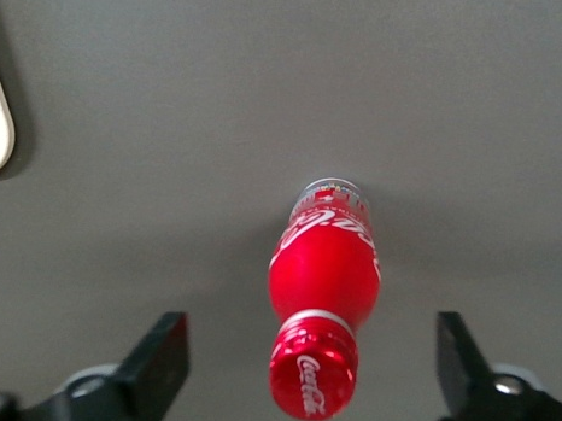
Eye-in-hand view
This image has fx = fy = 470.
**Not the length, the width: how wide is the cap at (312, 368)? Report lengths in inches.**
Approximately 1.1 in.

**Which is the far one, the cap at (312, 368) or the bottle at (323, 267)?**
The bottle.

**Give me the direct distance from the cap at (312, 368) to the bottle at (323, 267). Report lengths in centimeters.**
Approximately 6.0 cm.

